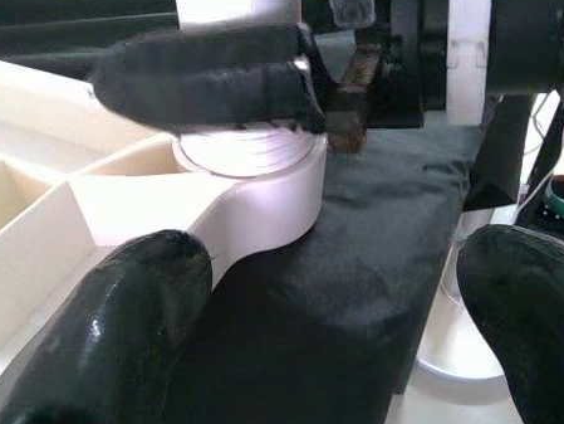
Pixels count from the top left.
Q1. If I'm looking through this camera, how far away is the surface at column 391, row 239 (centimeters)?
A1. The depth is 21.5 centimeters.

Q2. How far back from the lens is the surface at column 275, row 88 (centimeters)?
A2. I'd estimate 12.1 centimeters.

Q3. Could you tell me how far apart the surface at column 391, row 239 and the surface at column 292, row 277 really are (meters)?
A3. 0.047 meters

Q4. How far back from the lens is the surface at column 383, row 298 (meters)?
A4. 0.189 meters.

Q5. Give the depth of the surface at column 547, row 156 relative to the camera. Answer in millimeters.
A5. About 811 millimeters from the camera.

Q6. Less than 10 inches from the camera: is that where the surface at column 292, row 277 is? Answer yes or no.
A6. Yes

